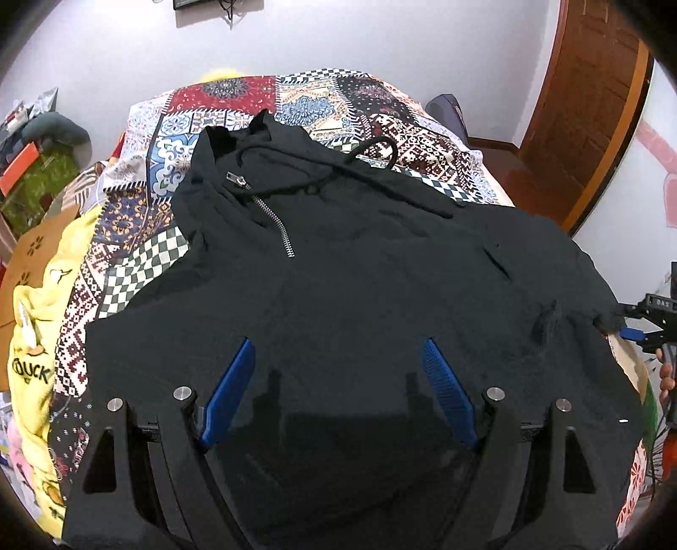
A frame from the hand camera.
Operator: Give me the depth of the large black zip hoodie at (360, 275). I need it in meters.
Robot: 0.209 meters
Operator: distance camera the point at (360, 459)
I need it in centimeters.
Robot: 12.9 centimeters
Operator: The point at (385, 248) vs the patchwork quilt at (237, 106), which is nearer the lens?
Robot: The point at (385, 248)
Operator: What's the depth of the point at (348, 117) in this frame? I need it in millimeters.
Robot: 419 millimeters
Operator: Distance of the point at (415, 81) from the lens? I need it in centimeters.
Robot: 115.4 centimeters
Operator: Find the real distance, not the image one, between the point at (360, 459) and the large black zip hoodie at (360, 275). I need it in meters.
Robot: 0.137 meters
